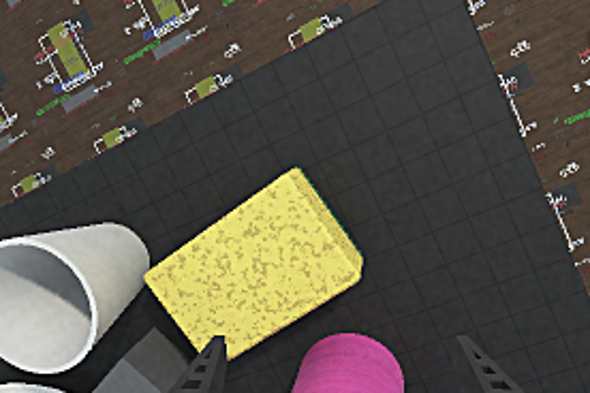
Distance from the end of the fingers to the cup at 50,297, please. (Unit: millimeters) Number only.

221

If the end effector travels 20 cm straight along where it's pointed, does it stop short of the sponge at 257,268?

No

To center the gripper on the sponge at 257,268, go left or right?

left

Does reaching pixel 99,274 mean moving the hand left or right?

left

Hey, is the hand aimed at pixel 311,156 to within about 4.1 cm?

Yes

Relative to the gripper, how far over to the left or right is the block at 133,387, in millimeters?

120 left

